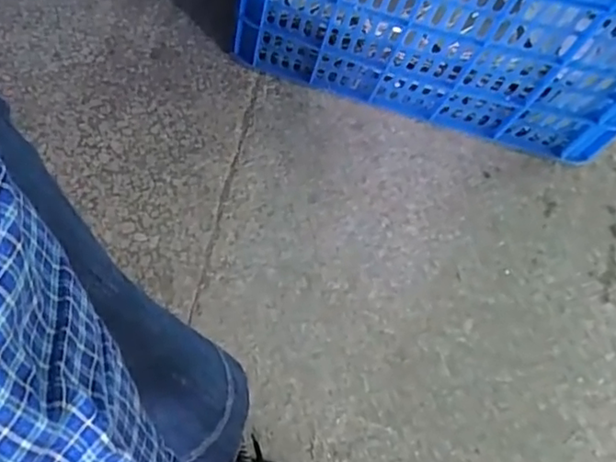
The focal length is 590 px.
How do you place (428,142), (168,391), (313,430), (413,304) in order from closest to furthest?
(168,391) → (313,430) → (413,304) → (428,142)

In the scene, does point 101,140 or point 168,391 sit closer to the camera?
point 168,391

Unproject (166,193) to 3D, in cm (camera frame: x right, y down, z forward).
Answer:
(-16.6, -4.3, 68.2)

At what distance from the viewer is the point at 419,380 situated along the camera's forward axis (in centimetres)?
66.2

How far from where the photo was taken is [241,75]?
0.761 metres

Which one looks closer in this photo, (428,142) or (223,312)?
(223,312)

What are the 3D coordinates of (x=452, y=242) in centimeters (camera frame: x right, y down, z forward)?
(15.4, 0.7, 73.2)

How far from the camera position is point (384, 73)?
2.390 ft

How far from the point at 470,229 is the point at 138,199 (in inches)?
15.01

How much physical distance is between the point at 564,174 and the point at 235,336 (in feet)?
1.483

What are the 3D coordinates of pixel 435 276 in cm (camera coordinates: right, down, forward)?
(13.0, 4.5, 71.3)

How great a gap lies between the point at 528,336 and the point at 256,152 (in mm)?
345

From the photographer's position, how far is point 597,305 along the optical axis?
74.0cm

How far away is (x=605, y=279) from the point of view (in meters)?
0.755

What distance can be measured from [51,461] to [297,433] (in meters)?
0.442

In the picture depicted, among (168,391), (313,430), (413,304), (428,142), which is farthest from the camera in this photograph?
(428,142)

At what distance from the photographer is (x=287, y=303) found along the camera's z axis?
66.6 centimetres

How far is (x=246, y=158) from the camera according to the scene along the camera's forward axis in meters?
0.720

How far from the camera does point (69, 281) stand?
22.6 cm

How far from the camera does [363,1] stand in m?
0.638

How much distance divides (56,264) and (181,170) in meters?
0.478

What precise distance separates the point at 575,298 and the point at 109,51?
61.6cm

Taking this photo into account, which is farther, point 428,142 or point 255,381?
point 428,142
